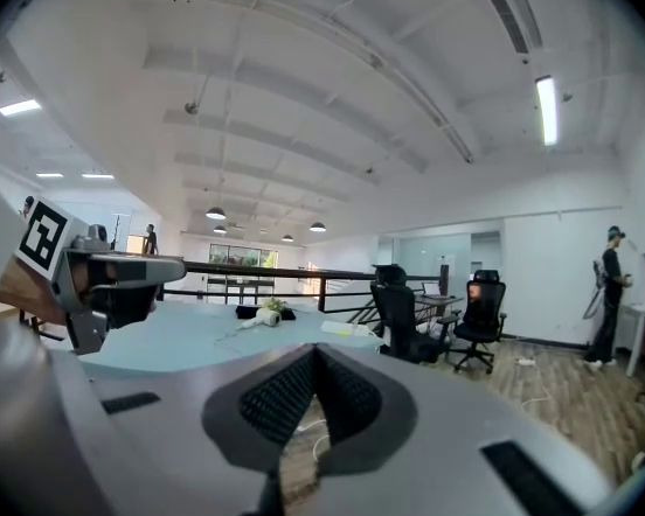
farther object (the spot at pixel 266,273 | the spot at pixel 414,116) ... the spot at pixel 414,116
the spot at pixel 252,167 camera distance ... 4.34 m
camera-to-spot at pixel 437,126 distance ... 2.15 m
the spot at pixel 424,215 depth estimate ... 3.72 m
